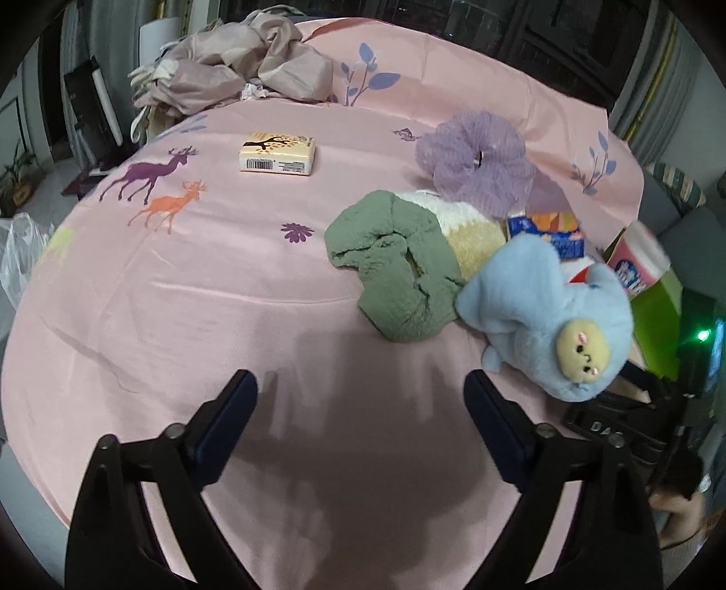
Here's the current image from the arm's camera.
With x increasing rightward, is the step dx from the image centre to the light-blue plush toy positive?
yes

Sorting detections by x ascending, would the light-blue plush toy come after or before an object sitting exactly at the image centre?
after

